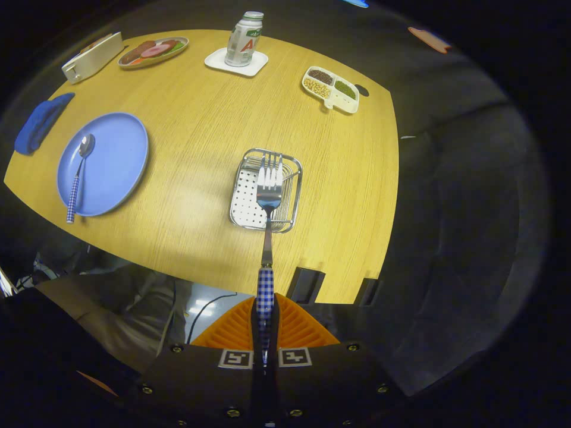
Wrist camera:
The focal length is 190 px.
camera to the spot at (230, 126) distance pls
29.7 cm
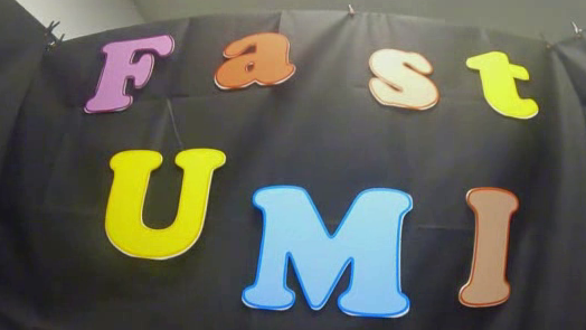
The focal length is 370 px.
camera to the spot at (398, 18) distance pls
66.6 cm
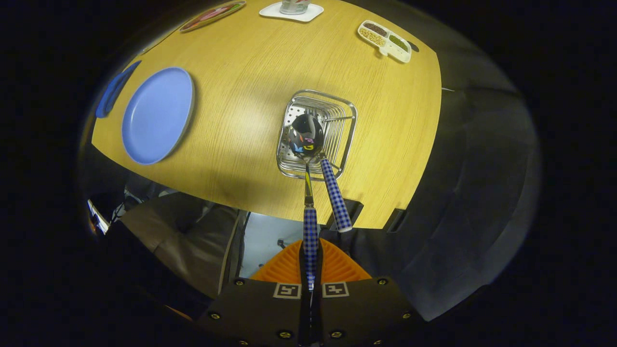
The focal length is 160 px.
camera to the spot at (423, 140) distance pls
29.2 cm
